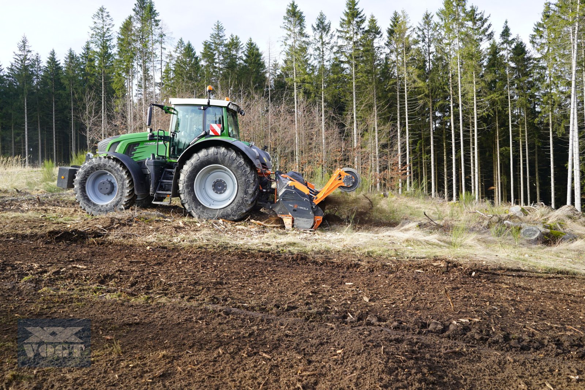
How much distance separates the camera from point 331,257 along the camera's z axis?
4500mm

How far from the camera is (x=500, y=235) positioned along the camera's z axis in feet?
20.9

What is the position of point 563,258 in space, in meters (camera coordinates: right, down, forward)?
(3.82, 0.89, 4.97)

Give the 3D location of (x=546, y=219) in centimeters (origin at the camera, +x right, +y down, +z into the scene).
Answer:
(571, 56, 795)

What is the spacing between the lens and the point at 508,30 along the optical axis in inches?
974

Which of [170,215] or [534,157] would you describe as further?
[534,157]

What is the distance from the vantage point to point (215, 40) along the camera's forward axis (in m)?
32.8

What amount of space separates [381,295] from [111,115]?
98.8 ft

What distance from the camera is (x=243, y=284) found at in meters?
3.30

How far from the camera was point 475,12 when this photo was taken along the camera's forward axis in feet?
70.0

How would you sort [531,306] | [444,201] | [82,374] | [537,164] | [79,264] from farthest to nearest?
1. [537,164]
2. [444,201]
3. [79,264]
4. [531,306]
5. [82,374]

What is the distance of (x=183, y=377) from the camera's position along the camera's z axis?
68.9 inches

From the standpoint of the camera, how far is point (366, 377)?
1.82 meters

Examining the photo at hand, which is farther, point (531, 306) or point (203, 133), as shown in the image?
point (203, 133)

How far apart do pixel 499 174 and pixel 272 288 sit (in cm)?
2683

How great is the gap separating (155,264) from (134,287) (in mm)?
803

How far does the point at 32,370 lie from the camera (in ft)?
5.80

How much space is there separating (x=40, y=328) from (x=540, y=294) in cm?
409

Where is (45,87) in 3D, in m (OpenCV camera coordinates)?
(-25.94, -11.27, 37.16)

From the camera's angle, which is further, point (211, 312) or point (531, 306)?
point (531, 306)

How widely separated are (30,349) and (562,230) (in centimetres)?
858

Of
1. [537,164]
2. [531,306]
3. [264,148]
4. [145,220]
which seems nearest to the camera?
[531,306]

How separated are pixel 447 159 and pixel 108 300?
1177 inches
